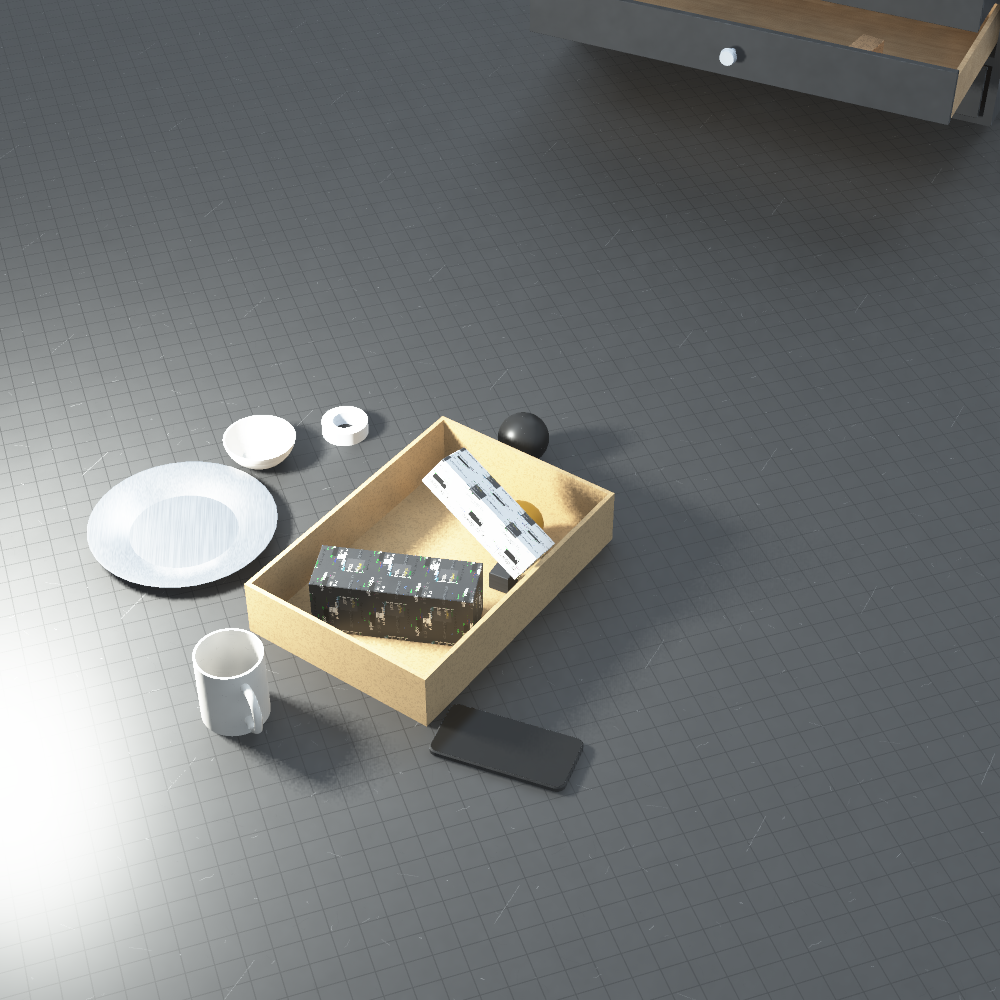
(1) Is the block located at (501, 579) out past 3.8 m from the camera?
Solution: no
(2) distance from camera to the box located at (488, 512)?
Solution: Estimated at 2.13 m.
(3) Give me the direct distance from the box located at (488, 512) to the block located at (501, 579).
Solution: Straight line: 0.10 m.
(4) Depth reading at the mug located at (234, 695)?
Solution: Close to 1.99 m.
